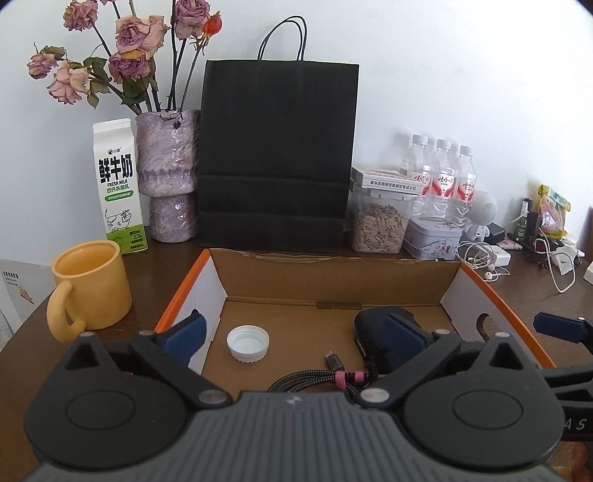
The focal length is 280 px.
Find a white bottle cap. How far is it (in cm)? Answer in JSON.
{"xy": [247, 343], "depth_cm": 25.6}
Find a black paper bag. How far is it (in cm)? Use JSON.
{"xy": [276, 155], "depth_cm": 42.7}
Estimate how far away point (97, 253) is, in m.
0.29
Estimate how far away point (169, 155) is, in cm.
40.5
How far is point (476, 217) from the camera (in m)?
0.54
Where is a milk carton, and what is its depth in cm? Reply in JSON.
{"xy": [119, 185], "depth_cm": 37.8}
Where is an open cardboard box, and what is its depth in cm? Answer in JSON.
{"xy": [334, 274], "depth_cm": 32.3}
